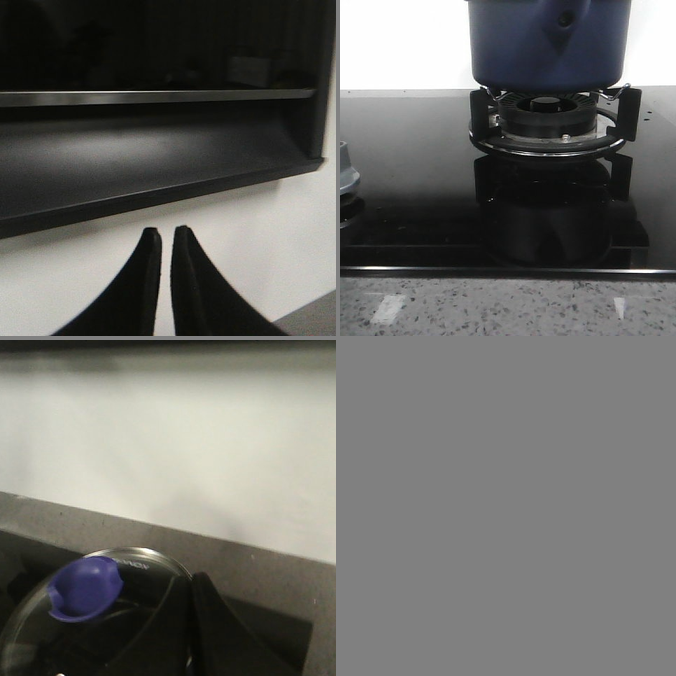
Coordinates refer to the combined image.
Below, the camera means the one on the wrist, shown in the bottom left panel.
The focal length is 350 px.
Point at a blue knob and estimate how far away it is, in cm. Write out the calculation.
Pixel: (84, 588)
Edge pixels: (47, 594), (123, 584)
Size in pixels = √((123 − 47)² + (594 − 584)²) = 77 px
Real size ≈ 5.8 cm
Distance from the camera = focal length × real size ÷ size in pixels = 350 × 5.8 ÷ 77 = 26.4 cm
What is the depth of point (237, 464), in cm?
47.0
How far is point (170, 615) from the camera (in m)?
0.085
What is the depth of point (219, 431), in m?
0.451
